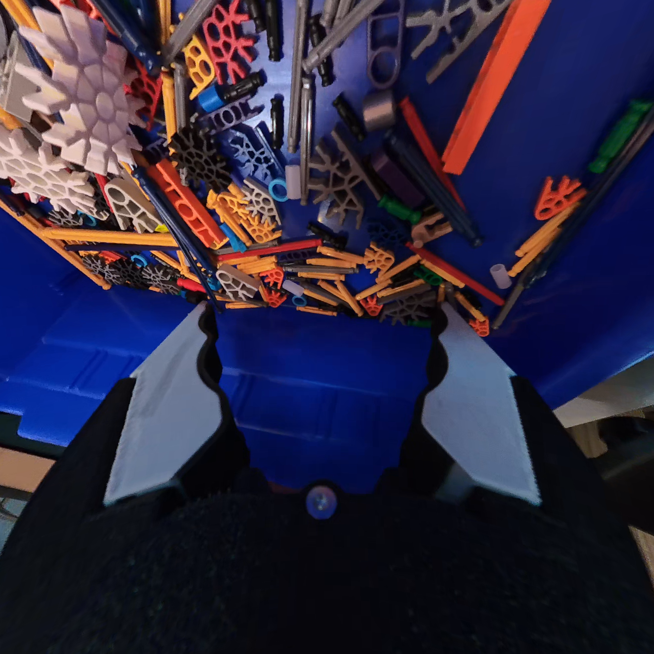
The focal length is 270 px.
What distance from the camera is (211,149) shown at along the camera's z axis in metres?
0.098

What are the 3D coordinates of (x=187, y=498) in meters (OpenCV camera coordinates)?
(-0.031, 0.038, 0.061)

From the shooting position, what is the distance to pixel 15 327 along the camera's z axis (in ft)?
0.514

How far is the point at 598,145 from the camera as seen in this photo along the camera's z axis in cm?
8.5

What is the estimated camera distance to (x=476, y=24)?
0.221 feet

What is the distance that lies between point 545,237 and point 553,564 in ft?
0.353

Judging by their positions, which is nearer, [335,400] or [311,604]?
[311,604]

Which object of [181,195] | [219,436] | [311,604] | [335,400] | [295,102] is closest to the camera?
[311,604]

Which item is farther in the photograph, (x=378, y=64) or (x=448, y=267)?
(x=448, y=267)

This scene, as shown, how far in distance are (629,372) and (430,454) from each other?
0.628 feet

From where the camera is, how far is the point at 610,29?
6.7cm

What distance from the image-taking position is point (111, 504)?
0.055m

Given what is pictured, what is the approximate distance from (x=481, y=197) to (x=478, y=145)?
0.75 inches

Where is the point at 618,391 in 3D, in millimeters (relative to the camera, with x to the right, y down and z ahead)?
(197, 43, 185)

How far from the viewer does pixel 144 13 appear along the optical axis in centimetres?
7.5

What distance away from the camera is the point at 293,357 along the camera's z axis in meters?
0.158

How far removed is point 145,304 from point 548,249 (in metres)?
0.221

